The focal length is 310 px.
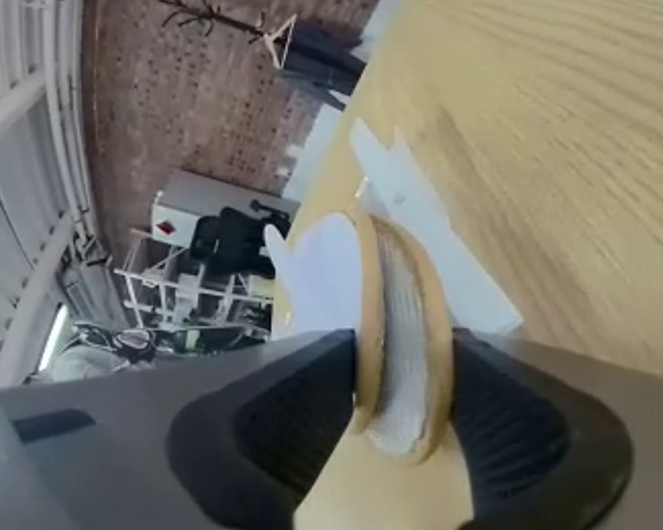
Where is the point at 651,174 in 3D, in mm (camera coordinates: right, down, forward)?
(93, -21, 58)

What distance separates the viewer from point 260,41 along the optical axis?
2.001 m

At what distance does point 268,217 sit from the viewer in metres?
2.588

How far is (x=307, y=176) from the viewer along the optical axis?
3216 mm

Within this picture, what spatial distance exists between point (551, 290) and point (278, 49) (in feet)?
7.492

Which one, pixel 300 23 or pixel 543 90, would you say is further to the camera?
pixel 300 23

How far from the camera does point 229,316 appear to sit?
181.48 inches

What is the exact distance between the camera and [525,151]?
10.6 centimetres

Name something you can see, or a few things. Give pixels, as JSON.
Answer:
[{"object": "slippers", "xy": [390, 327]}]

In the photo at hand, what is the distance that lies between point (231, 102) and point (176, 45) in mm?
669

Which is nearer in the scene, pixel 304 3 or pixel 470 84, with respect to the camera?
pixel 470 84

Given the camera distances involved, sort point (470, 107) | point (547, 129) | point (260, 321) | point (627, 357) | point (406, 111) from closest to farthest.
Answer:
point (627, 357) < point (547, 129) < point (470, 107) < point (406, 111) < point (260, 321)

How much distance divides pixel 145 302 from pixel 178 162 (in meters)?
2.417

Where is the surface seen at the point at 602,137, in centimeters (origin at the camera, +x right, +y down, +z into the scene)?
(9.1, -3.9, 7.2)

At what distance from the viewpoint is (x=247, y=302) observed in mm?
4373

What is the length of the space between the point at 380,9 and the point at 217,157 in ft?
6.934

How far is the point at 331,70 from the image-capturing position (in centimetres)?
194.0

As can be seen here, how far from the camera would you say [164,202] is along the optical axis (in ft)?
9.075
